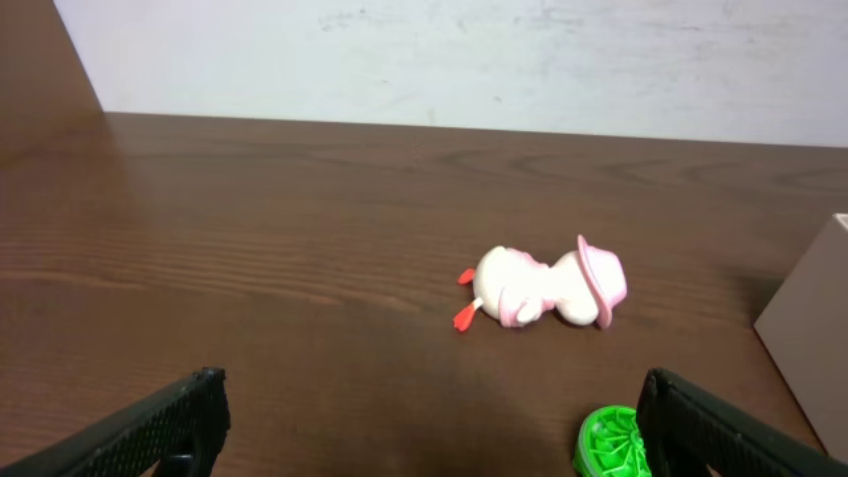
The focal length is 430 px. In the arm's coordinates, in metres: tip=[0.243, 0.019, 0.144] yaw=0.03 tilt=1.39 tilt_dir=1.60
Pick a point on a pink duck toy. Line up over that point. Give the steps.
Pink duck toy: pixel (522, 286)
Where the gripper would land: below the picture
Gap right in the picture ≈ 0.069 m
Gap up in the picture ≈ 0.163 m
Picture right, in the arm's axes = (cos(yaw), sin(yaw)) = (cos(0.03), sin(0.03)) = (1.000, 0.030)
Picture up, in the arm's axes = (-sin(yaw), cos(yaw)) = (-0.030, 1.000)
Move = gap right × picture right + gap up × picture up = 0.069 × (1.000, 0.030) + 0.163 × (-0.030, 1.000) = (0.064, 0.165) m
Goal = tip + move = (0.243, 0.019) + (0.064, 0.165) = (0.307, 0.184) m
Distance to move = √(0.064² + 0.165²) = 0.177 m
Lined up before moving (within 0.02 m)? 0.177 ≥ 0.02, so no
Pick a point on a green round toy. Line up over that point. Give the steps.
Green round toy: pixel (611, 448)
Where the gripper would land: below the picture
Gap right in the picture ≈ 0.099 m
Gap up in the picture ≈ 0.056 m
Picture right, in the arm's axes = (cos(yaw), sin(yaw)) = (cos(0.03), sin(0.03)) = (1.000, 0.030)
Picture up, in the arm's axes = (-sin(yaw), cos(yaw)) = (-0.030, 1.000)
Move = gap right × picture right + gap up × picture up = 0.099 × (1.000, 0.030) + 0.056 × (-0.030, 1.000) = (0.097, 0.059) m
Goal = tip + move = (0.243, 0.019) + (0.097, 0.059) = (0.340, 0.078) m
Distance to move = √(0.097² + 0.059²) = 0.114 m
Lined up before moving (within 0.02 m)? 0.114 ≥ 0.02, so no
